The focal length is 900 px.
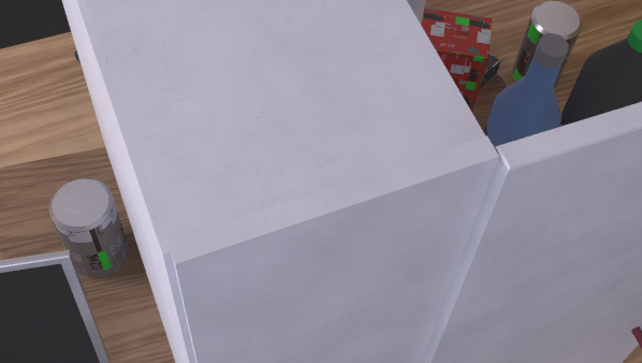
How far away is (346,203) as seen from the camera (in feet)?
1.288

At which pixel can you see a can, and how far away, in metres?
(89,227), 0.954 metres

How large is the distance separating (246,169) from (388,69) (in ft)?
0.288

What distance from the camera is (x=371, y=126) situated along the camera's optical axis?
415mm

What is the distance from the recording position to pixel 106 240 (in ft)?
3.249

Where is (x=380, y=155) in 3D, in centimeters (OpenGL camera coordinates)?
(2.7, 1.2, -40.7)

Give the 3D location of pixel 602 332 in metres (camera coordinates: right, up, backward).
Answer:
(0.235, -0.126, -0.741)

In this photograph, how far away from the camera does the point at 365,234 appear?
42.3 centimetres

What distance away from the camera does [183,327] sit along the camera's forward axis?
44.6 cm

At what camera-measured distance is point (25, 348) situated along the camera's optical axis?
92.7 cm

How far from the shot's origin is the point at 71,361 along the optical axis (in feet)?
3.171

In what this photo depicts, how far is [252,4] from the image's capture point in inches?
17.73
